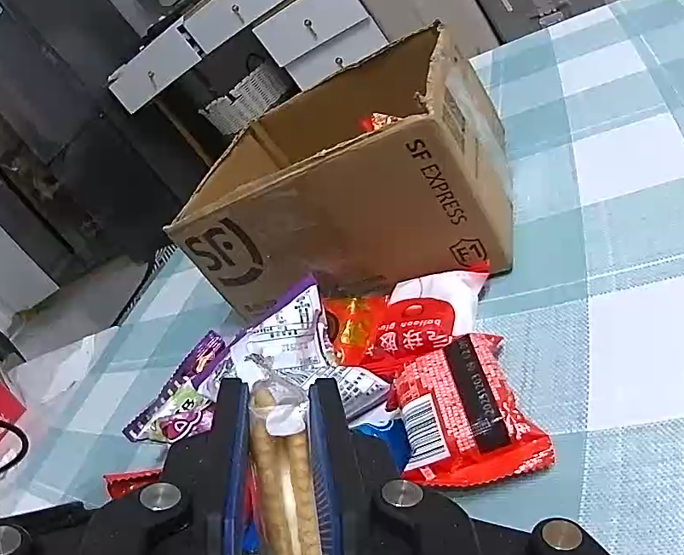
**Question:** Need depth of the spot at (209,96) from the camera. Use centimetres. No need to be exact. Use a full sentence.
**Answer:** The camera sees the spot at (209,96) at a depth of 202 centimetres.

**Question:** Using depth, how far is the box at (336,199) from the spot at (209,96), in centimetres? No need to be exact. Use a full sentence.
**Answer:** A string stretched from the box at (336,199) to the spot at (209,96) would measure 192 centimetres.

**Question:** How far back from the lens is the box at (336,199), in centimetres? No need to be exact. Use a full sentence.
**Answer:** The distance from the camera to the box at (336,199) comes out to 30 centimetres.

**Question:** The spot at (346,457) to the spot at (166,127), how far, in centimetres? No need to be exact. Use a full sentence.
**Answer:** The distance from the spot at (346,457) to the spot at (166,127) is 238 centimetres.

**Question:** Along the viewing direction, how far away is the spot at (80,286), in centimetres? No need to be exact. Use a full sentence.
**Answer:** The spot at (80,286) lies at roughly 303 centimetres from the camera.

